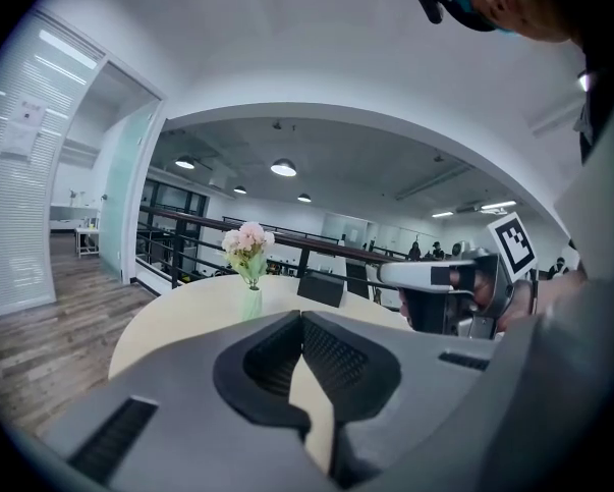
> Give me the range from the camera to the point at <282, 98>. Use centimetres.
~102.9 cm
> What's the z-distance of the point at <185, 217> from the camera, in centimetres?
~125.5 cm
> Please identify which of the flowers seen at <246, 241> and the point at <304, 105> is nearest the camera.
The flowers seen at <246, 241>
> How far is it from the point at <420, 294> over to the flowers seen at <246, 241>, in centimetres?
~37.6 cm
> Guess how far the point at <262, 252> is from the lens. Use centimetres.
~40.8 cm
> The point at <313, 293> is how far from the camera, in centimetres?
~69.6 cm
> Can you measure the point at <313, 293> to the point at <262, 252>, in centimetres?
~38.4 cm
